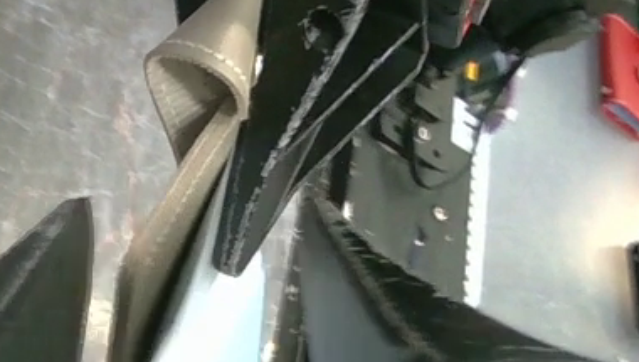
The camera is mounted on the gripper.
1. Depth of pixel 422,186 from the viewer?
0.507 m
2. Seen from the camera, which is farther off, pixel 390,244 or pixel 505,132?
pixel 505,132
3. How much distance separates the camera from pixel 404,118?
0.508 m
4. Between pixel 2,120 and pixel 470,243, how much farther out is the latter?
0.212 m
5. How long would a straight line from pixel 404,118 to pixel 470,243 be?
0.099 m
